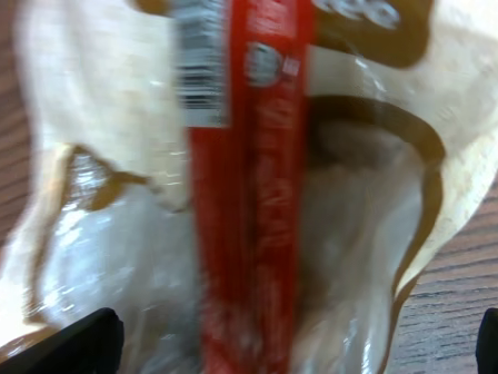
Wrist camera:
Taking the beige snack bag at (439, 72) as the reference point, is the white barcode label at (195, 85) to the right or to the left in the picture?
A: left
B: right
A
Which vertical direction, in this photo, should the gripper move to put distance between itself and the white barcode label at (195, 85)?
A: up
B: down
B
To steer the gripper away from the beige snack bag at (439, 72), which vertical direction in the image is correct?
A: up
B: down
B
